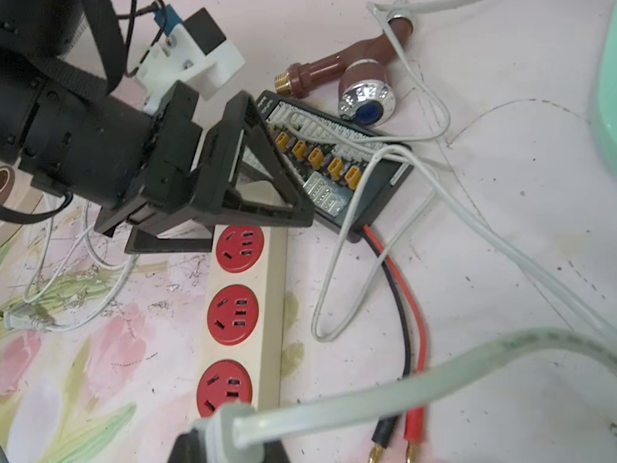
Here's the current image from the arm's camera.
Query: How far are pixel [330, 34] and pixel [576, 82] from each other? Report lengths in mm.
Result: 190 millimeters
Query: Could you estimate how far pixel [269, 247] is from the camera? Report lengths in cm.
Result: 27.0 centimeters
